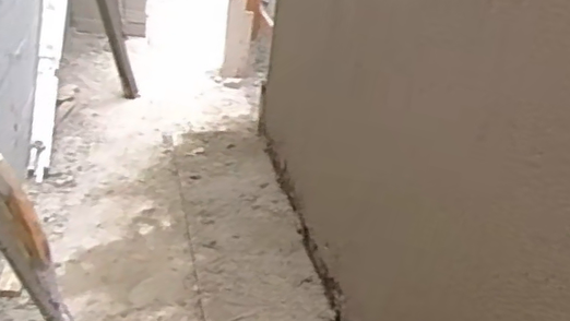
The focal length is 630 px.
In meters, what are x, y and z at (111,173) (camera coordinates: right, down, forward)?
(-0.568, 0.041, 2.032)

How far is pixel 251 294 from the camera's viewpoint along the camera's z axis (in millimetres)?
1550

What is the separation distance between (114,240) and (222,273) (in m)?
0.34

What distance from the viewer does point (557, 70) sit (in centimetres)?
73.4

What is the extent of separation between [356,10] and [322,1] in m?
0.23

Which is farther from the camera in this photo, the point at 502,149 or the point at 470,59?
the point at 470,59

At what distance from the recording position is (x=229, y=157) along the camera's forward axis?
218.6 cm

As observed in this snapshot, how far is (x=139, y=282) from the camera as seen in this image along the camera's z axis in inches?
62.00

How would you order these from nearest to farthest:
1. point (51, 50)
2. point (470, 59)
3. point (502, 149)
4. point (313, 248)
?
point (502, 149)
point (470, 59)
point (313, 248)
point (51, 50)

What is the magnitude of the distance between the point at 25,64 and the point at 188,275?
841 millimetres

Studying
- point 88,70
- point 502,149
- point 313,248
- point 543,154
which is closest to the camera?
point 543,154

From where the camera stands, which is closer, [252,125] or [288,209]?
[288,209]

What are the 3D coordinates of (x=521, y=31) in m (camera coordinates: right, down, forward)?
(0.298, -0.163, 0.807)

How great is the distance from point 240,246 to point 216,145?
63.6 cm

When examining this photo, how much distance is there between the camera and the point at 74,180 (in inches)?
77.08

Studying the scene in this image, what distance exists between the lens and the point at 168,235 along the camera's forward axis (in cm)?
176.0

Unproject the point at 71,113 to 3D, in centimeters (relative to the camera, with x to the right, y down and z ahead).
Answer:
(-79.4, -17.6, 230.8)

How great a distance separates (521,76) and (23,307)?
46.54 inches

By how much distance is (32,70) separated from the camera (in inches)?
77.11

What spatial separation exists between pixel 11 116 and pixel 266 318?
0.84 metres

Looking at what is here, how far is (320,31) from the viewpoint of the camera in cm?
165.8

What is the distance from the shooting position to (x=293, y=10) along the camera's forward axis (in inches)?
72.79

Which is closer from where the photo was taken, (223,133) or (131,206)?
(131,206)
